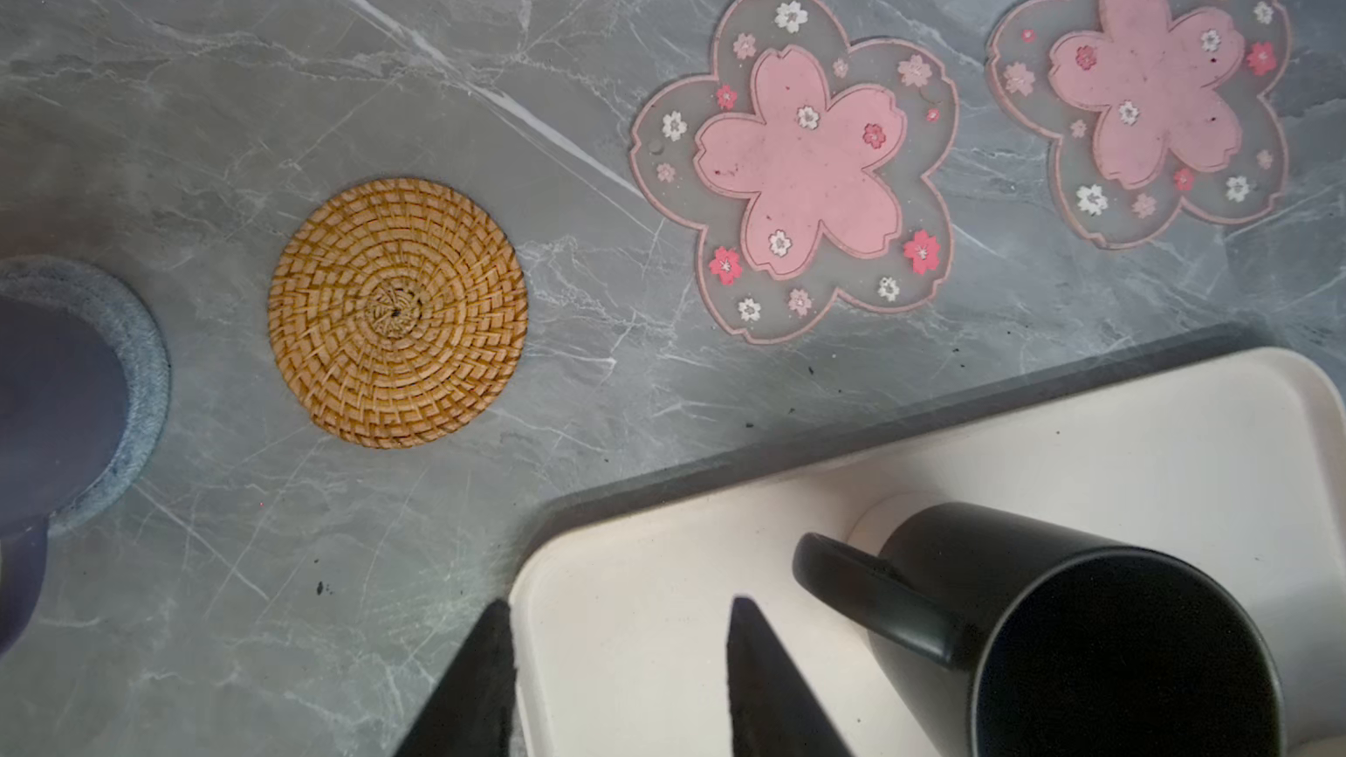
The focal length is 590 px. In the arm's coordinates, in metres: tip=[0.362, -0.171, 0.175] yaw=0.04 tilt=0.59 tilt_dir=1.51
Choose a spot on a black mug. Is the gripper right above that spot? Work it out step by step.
Black mug: pixel (1081, 670)
Going straight down, the gripper lands at: (592, 471)
Error right in the picture ≈ 0.171 m
Error up in the picture ≈ -0.059 m
Picture right, in the arm's axes = (cos(yaw), sin(yaw)) = (cos(0.04), sin(0.04)) = (0.999, 0.040)
Picture up, in the arm's axes = (-sin(yaw), cos(yaw)) = (-0.040, 0.999)
Move = error right × picture right + error up × picture up = 0.171 × (0.999, 0.040) + (-0.059) × (-0.040, 0.999) = (0.173, -0.052) m
New position = tip + move = (0.362, -0.171) + (0.173, -0.052) = (0.535, -0.223) m
Length of the move = √(0.173² + (-0.052)²) = 0.181 m
Lined up (within 0.02 m)? 0.181 ≥ 0.02, so no
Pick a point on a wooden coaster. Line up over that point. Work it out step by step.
Wooden coaster: pixel (401, 285)
Going straight down, the gripper lands at: (592, 471)
Error right in the picture ≈ -0.081 m
Error up in the picture ≈ 0.075 m
Picture right, in the arm's axes = (cos(yaw), sin(yaw)) = (cos(0.04), sin(0.04)) = (0.999, 0.040)
Picture up, in the arm's axes = (-sin(yaw), cos(yaw)) = (-0.040, 0.999)
Move = error right × picture right + error up × picture up = -0.081 × (0.999, 0.040) + 0.075 × (-0.040, 0.999) = (-0.084, 0.072) m
New position = tip + move = (0.362, -0.171) + (-0.084, 0.072) = (0.278, -0.099) m
Length of the move = √((-0.084)² + 0.072²) = 0.111 m
Lined up before the move (within 0.02 m)? 0.111 ≥ 0.02, so no
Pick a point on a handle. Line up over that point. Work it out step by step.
Handle: pixel (843, 576)
Going straight down, the gripper lands at: (592, 471)
Error right in the picture ≈ 0.074 m
Error up in the picture ≈ -0.018 m
Picture right, in the arm's axes = (cos(yaw), sin(yaw)) = (cos(0.04), sin(0.04)) = (0.999, 0.040)
Picture up, in the arm's axes = (-sin(yaw), cos(yaw)) = (-0.040, 0.999)
Move = error right × picture right + error up × picture up = 0.074 × (0.999, 0.040) + (-0.018) × (-0.040, 0.999) = (0.075, -0.015) m
New position = tip + move = (0.362, -0.171) + (0.075, -0.015) = (0.437, -0.186) m
Length of the move = √(0.075² + (-0.015)²) = 0.076 m
Lined up before the move (within 0.02 m)? 0.076 ≥ 0.02, so no
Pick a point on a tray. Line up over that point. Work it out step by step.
Tray: pixel (1204, 464)
Going straight down, the gripper lands at: (592, 471)
Error right in the picture ≈ 0.280 m
Error up in the picture ≈ -0.001 m
Picture right, in the arm's axes = (cos(yaw), sin(yaw)) = (cos(0.04), sin(0.04)) = (0.999, 0.040)
Picture up, in the arm's axes = (-sin(yaw), cos(yaw)) = (-0.040, 0.999)
Move = error right × picture right + error up × picture up = 0.280 × (0.999, 0.040) + (-0.001) × (-0.040, 0.999) = (0.280, 0.010) m
New position = tip + move = (0.362, -0.171) + (0.280, 0.010) = (0.642, -0.161) m
Length of the move = √(0.280² + 0.010²) = 0.280 m
Lined up before the move (within 0.02 m)? 0.280 ≥ 0.02, so no
